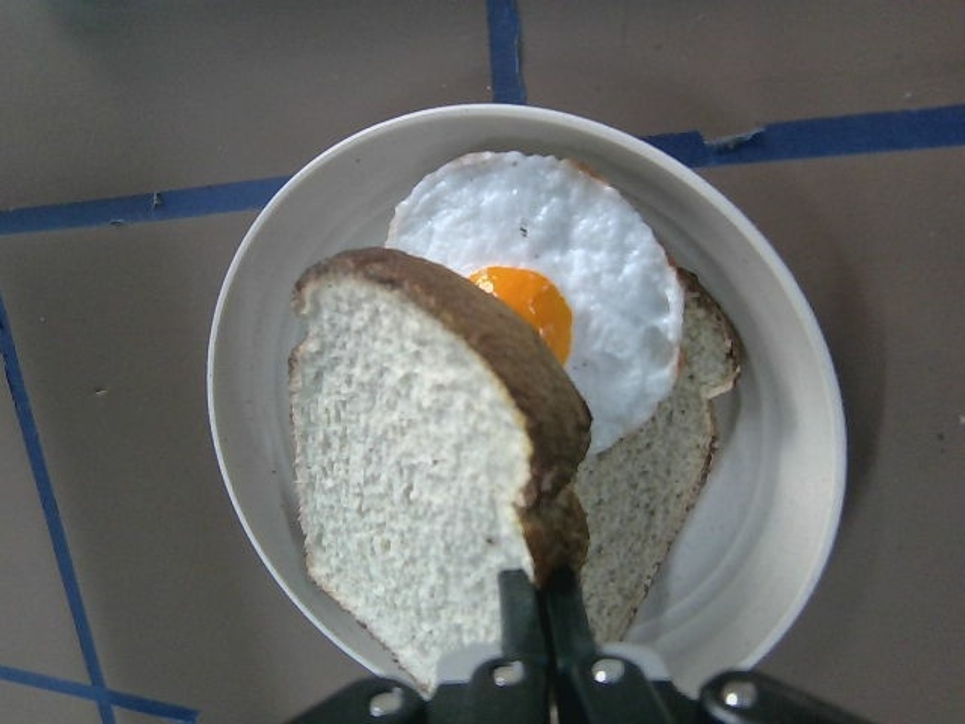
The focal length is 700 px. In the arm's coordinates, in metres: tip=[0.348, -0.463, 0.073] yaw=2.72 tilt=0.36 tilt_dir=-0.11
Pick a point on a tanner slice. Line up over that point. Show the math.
Tanner slice: at (662, 483)
Where the gripper would land: (589, 510)
Gap right in the image ~ 0.021 m
Gap up in the image ~ 0.011 m
Image right, in the arm's axes = (cos(yaw), sin(yaw)) = (cos(2.72), sin(2.72)) = (-0.912, 0.409)
Image up, in the arm's axes = (-sin(yaw), cos(yaw)) = (-0.409, -0.912)
Move = gap right * image right + gap up * image up = 0.021 * (-0.912, 0.409) + 0.011 * (-0.409, -0.912) = (-0.024, -0.001) m
Goal = tip + move = (0.348, -0.463) + (-0.024, -0.001) = (0.324, -0.464) m
Distance to move = sqrt((-0.024)**2 + (-0.001)**2) = 0.024 m
Lined up before moving (within 0.02 m)? 0.024 >= 0.02, so no
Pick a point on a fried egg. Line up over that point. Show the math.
Fried egg: at (557, 294)
Where the gripper would land: (589, 510)
Gap right in the image ~ -0.007 m
Gap up in the image ~ 0.067 m
Image right, in the arm's axes = (cos(yaw), sin(yaw)) = (cos(2.72), sin(2.72)) = (-0.912, 0.409)
Image up, in the arm's axes = (-sin(yaw), cos(yaw)) = (-0.409, -0.912)
Move = gap right * image right + gap up * image up = -0.007 * (-0.912, 0.409) + 0.067 * (-0.409, -0.912) = (-0.021, -0.064) m
Goal = tip + move = (0.348, -0.463) + (-0.021, -0.064) = (0.327, -0.527) m
Distance to move = sqrt((-0.021)**2 + (-0.064)**2) = 0.067 m
Lined up before moving (within 0.02 m)? 0.067 >= 0.02, so no
